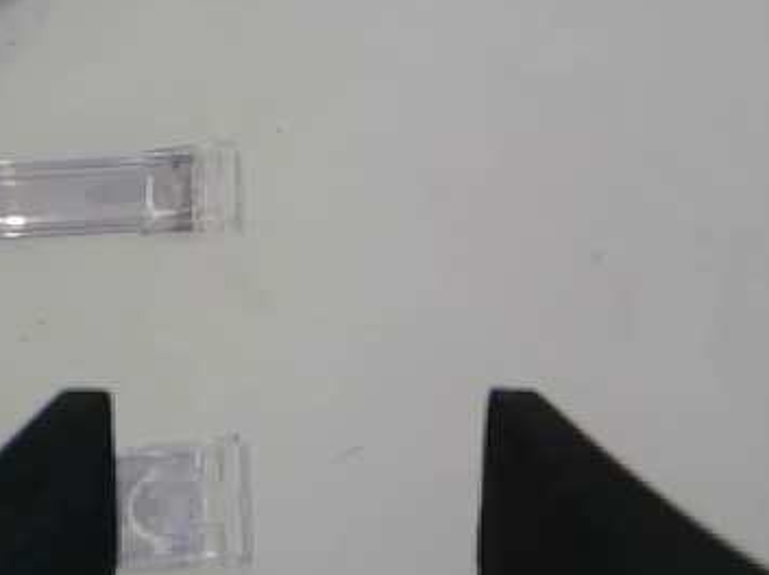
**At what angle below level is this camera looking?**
~56 degrees

